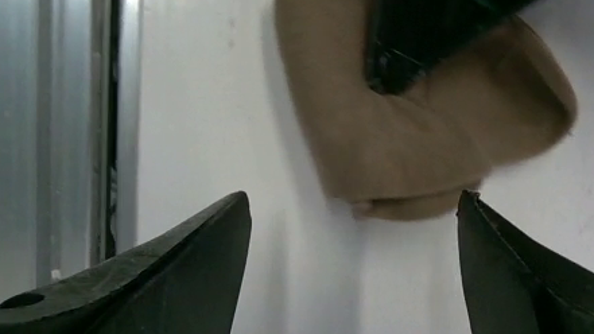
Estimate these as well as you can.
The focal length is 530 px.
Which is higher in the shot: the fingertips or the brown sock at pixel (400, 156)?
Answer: The brown sock at pixel (400, 156)
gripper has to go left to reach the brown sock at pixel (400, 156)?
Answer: No
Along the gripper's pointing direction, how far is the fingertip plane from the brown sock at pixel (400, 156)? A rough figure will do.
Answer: 4 cm
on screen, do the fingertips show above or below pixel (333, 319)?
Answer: Above
